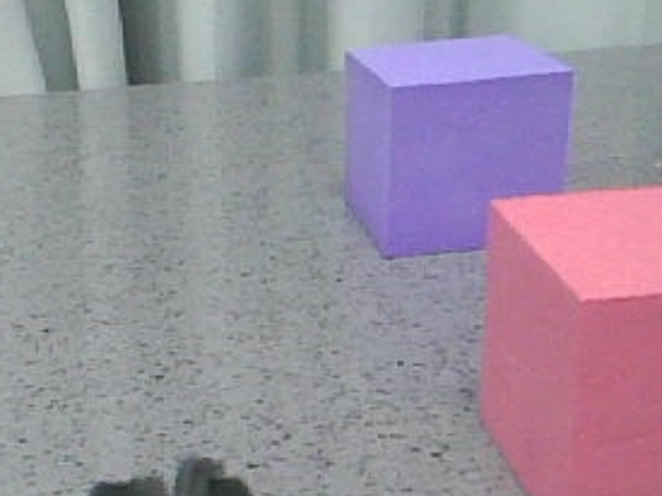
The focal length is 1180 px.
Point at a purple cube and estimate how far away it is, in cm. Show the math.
Location: (456, 121)
Edge pixels: (347, 146), (566, 146)
Size in pixels = 566 - 347 = 219 px
True size ≈ 7.7 cm
Distance from the camera = focal length * true size / size in pixels = 1180 * 7.7 / 219 = 41.5 cm
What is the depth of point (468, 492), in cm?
27.2
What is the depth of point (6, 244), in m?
0.438
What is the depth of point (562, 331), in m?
0.240
